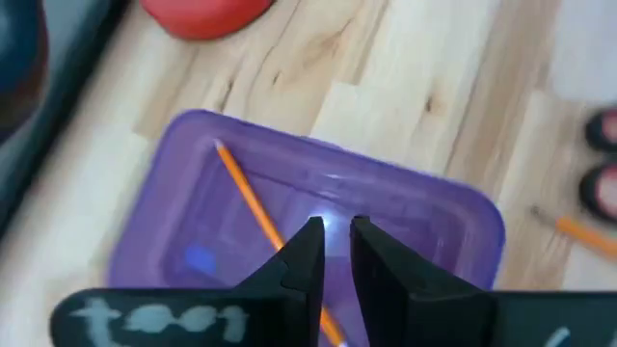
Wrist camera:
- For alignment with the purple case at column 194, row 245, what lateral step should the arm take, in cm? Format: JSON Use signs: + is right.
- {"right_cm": -9.6}
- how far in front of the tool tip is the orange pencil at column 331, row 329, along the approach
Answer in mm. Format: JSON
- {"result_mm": 54}
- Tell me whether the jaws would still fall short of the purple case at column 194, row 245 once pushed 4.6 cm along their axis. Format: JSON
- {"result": true}
